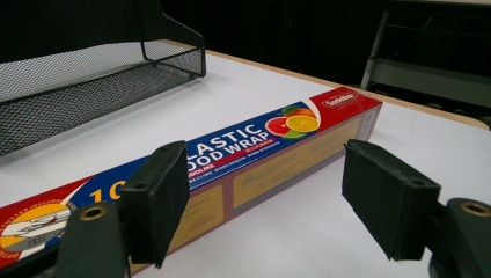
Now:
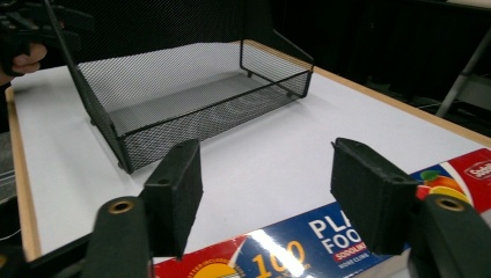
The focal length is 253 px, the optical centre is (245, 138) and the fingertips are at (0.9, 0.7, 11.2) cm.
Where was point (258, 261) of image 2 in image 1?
[96, 194]
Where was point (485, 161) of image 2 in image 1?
[342, 94]
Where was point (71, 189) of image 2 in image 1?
out of view
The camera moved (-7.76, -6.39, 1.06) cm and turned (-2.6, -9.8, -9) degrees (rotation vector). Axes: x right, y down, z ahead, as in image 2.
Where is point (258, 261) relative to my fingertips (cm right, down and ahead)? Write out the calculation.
Match in image 1: (96, 194)
Lens distortion: small
Corrected for the turn = (96, 194) rotated by (2.6, 9.8, 9) degrees = (145, 159)
Disparity in x = 145 - 258 = -113 px
Pixels from centre = 145 - 245 = -100 px
Depth = (focal length * move right - pixels from centre * move ahead) / disparity = (253 * (-7.76) - (-100) * 1.06) / (-113) = (-1963.28 - (-106)) / (-113) = -1857.28 / (-113) = 16.4 cm
Right of the camera = (x - centre x) * depth / focal length = (258 - 245) * 16.4 / 253 = 0.8 cm
Down from the camera = (y - centre y) * depth / focal length = (261 - 138) * 16.4 / 253 = 8.0 cm
From the fingertips = (right, down, depth) - fingertips = (0.8, 8.0, 16.4) - (0.9, 0.7, 11.2) = (-0.1, 7.3, 5.2) cm
If I closed now, would that point be between the fingertips? no
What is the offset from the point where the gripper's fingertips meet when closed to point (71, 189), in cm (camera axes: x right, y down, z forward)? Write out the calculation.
Match in image 1: out of view, so can't triangulate
Depth by eye ~ 26.6 cm
Right of the camera ~ -18.5 cm
Down from the camera ~ 5.4 cm
From the fingertips = (right, down, depth) - fingertips = (-18.5, 5.4, 26.6) - (0.9, 0.7, 11.2) = (-19.4, 4.7, 15.4) cm
If I closed now, would that point be between the fingertips? no
